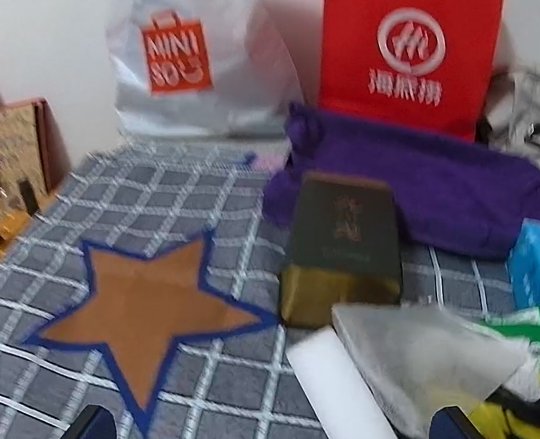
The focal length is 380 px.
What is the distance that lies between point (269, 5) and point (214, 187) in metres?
0.333

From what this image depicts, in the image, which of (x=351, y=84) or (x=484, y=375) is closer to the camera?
(x=484, y=375)

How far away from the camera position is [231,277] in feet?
1.001

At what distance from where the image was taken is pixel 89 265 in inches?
12.23

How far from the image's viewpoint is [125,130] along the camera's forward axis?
527 millimetres

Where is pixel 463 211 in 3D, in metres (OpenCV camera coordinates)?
(0.211, -0.017, 0.385)

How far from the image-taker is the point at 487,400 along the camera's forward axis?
0.530ft

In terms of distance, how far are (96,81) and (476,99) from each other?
2.108 ft

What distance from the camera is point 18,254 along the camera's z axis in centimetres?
31.3

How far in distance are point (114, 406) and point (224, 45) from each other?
37.2cm

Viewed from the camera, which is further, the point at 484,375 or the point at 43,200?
the point at 43,200

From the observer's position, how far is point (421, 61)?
0.443m

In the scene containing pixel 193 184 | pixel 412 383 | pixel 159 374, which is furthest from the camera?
pixel 193 184

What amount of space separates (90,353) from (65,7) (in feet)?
2.132

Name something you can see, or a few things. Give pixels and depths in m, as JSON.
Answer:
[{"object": "white sponge block", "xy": [346, 408], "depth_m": 0.161}]

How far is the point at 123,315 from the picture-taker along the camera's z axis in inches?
10.63

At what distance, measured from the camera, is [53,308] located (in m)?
0.268

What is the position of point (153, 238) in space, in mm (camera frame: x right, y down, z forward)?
(-108, 15, 345)
